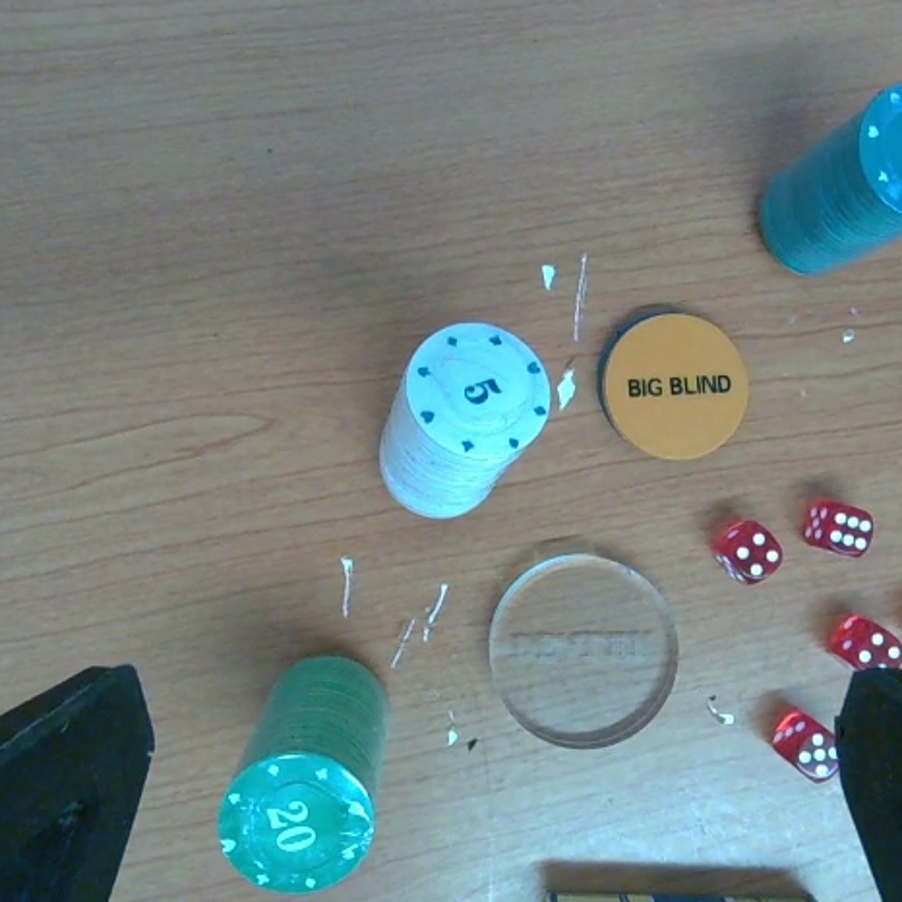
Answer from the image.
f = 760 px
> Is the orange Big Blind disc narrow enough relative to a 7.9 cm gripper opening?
yes
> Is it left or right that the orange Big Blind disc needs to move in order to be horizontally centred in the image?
left
